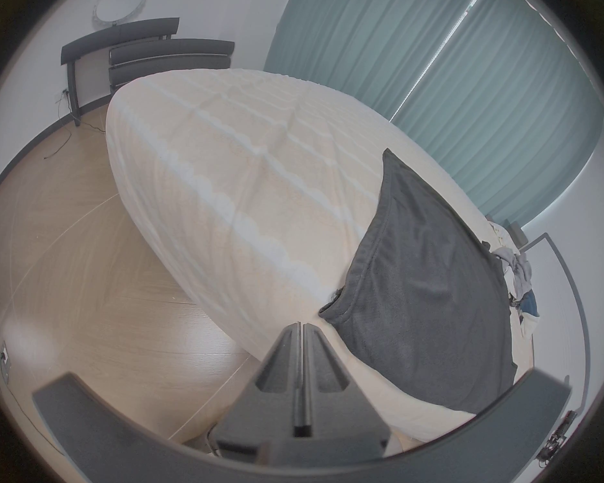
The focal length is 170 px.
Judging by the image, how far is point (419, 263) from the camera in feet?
0.57

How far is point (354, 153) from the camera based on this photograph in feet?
0.87

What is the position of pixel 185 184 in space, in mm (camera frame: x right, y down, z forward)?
(-101, -49, 123)

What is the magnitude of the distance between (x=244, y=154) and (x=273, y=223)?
8.8cm

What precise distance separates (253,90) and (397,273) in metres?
0.44

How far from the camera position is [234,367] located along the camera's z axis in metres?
0.38

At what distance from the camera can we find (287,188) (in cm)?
15.2

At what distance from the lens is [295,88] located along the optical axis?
1.352 feet

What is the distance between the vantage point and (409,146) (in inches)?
24.65

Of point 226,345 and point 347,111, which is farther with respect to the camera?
point 347,111

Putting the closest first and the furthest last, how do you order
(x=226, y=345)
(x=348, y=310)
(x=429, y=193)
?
(x=348, y=310) → (x=429, y=193) → (x=226, y=345)

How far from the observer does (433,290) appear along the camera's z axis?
15.6 centimetres

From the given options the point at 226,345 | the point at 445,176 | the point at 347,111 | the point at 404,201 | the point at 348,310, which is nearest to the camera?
the point at 348,310

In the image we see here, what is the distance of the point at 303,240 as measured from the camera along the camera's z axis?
13.1cm

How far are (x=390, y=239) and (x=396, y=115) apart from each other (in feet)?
5.53

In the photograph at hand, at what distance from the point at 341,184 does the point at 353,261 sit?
0.10 m

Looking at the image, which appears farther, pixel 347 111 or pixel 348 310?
pixel 347 111

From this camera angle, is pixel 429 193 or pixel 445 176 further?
pixel 445 176

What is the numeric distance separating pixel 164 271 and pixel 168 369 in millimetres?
287

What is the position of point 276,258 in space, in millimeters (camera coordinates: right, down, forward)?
(-19, 12, 119)

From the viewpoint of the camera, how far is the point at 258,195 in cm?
13.6

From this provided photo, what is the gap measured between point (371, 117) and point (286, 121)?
2.313 feet

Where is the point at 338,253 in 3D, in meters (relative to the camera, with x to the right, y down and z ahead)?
(0.030, 0.010, 0.136)
